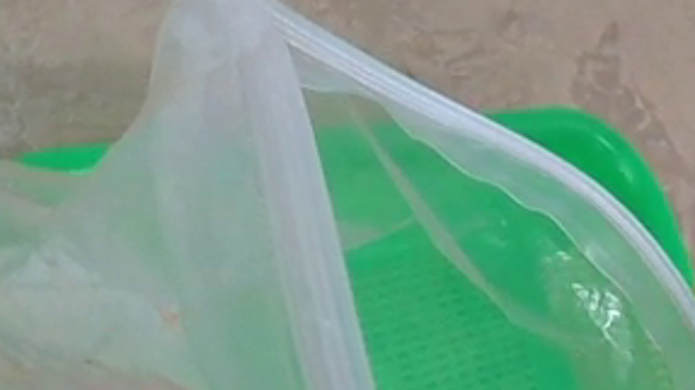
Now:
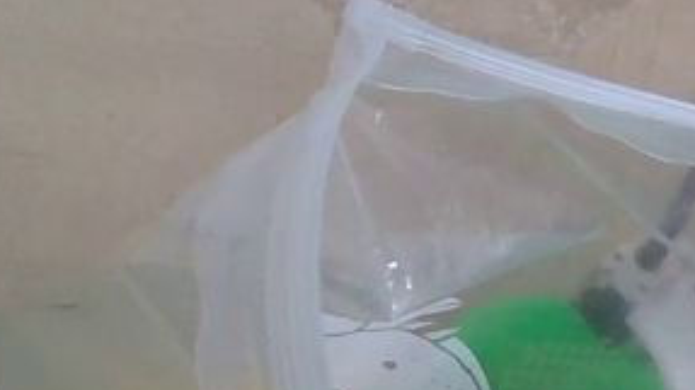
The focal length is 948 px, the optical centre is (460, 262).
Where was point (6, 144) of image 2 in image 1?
out of view
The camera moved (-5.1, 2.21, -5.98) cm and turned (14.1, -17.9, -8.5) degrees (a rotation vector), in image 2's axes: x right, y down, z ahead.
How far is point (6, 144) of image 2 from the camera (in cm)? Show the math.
In image 1: out of view, so can't triangulate
Depth ~ 45.0 cm
